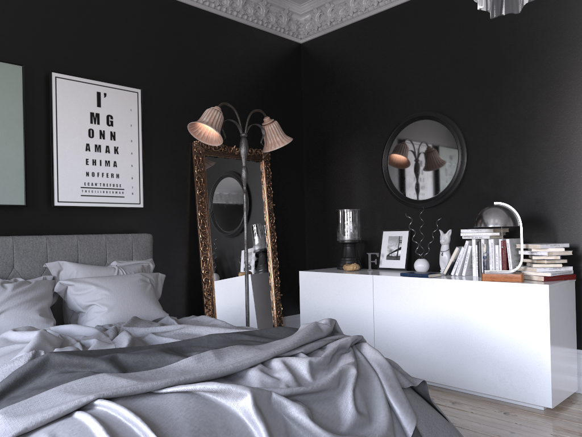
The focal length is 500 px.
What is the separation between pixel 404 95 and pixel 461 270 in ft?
6.09

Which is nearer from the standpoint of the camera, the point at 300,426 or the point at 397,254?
the point at 300,426

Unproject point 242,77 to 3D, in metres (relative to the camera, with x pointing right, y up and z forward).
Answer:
(-0.51, 1.61, 5.37)

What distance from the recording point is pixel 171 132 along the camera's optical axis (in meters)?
4.75

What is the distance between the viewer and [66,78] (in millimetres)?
4039

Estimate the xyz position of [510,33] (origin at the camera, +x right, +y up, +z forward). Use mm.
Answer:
(1845, 1643, 4243)

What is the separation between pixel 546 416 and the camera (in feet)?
11.2

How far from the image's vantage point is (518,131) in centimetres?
421

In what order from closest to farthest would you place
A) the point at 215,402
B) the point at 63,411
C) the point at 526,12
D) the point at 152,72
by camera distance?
the point at 63,411, the point at 215,402, the point at 526,12, the point at 152,72

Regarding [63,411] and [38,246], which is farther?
[38,246]

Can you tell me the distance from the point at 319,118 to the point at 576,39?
2694 millimetres

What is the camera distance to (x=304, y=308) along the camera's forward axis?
5.09 m

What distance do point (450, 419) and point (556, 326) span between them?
99cm

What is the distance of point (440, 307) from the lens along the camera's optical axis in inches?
158

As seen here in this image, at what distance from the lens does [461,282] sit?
12.7ft

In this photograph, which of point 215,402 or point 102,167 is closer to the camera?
point 215,402

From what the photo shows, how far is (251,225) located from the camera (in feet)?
17.3

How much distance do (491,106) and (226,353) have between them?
10.8ft

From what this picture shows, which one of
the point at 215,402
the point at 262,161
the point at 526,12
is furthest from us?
the point at 262,161

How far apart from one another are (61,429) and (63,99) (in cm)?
309

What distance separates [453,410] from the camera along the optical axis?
11.7ft

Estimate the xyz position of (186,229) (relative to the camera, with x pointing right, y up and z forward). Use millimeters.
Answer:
(-1007, -10, 4841)

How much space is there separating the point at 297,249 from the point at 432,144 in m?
1.99
